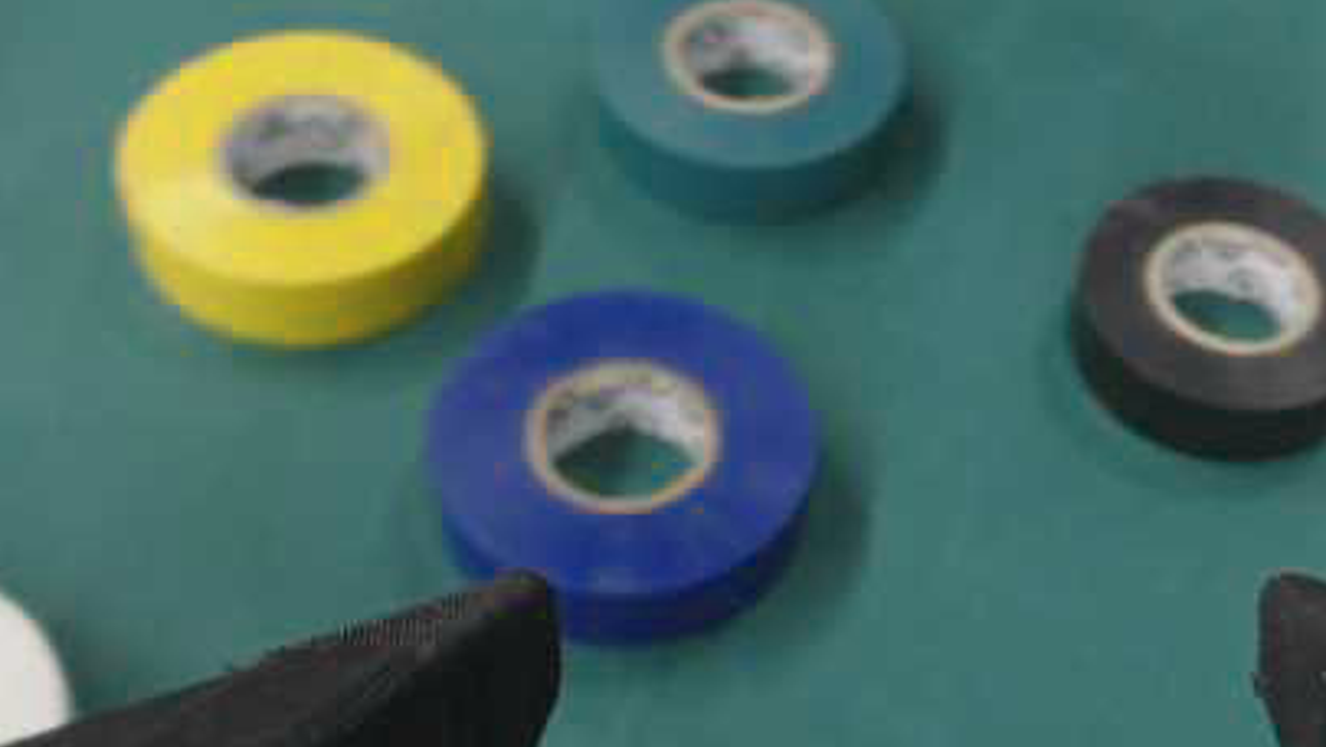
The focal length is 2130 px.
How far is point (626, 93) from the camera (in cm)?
46.2
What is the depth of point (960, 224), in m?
0.47
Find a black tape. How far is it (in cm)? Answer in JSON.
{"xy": [1203, 398], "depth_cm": 43.0}
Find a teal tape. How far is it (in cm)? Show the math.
Location: (751, 73)
Edge pixels: (600, 88), (905, 88)
Size in the image = 905 - 600 = 305 px
Actual size: about 6.7 cm
Depth = focal length * actual size / size in the image = 2130 * 6.7 / 305 = 46.8 cm
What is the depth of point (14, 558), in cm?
39.6
